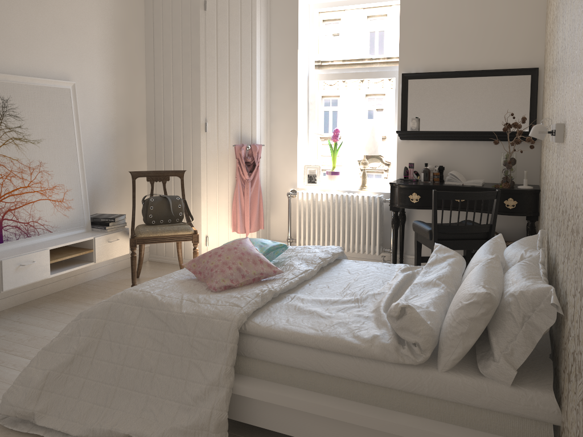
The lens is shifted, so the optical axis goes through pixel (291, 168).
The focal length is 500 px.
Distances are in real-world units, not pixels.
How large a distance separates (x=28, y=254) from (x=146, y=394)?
1.70m

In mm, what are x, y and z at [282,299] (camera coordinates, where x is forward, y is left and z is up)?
(2227, 42, -584)

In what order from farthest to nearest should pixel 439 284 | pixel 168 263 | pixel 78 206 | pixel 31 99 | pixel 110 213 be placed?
pixel 168 263, pixel 110 213, pixel 78 206, pixel 31 99, pixel 439 284

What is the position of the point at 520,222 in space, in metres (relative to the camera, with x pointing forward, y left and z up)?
(4.02, -1.83, -0.43)

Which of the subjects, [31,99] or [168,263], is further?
[168,263]

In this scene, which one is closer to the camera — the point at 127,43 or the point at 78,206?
the point at 78,206

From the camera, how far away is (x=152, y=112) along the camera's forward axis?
4.66 m

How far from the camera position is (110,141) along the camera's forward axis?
4.30 meters

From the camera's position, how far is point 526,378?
163 centimetres

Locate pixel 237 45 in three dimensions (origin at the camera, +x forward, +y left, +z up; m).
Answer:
(4.52, 0.48, 1.10)

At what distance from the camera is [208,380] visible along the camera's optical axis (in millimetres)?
1880

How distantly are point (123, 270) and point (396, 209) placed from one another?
2.43 meters

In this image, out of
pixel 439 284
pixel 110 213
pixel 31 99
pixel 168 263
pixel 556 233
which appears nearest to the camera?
pixel 556 233

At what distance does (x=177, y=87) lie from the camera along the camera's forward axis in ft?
14.9

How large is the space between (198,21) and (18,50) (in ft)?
4.87

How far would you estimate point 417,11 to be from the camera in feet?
13.9

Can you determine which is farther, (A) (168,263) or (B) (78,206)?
(A) (168,263)

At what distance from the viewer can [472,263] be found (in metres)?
2.34

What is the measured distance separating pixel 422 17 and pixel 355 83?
87cm

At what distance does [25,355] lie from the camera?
9.04ft

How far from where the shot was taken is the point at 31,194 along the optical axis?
349 cm

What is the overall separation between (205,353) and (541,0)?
3.57 metres

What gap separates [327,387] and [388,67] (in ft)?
11.1
